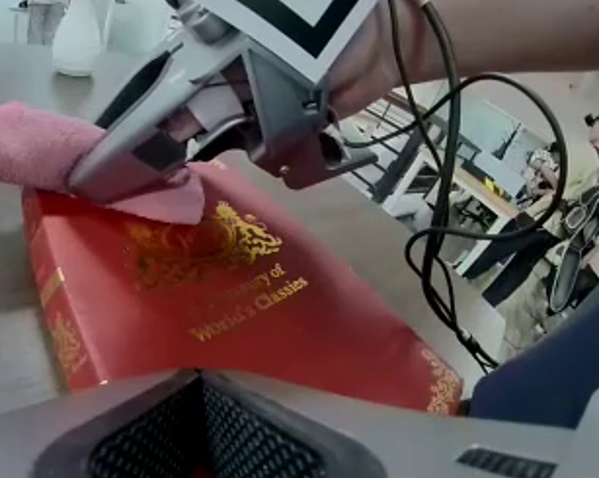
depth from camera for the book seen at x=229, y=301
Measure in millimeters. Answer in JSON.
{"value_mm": 146}
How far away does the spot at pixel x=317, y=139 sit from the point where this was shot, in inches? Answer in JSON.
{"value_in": 5.9}
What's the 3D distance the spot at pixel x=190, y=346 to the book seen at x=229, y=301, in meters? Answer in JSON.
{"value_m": 0.035}
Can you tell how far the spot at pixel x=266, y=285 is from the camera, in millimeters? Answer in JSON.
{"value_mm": 168}
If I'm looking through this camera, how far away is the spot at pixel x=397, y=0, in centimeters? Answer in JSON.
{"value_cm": 12.8}
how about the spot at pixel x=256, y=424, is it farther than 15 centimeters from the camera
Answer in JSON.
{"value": false}
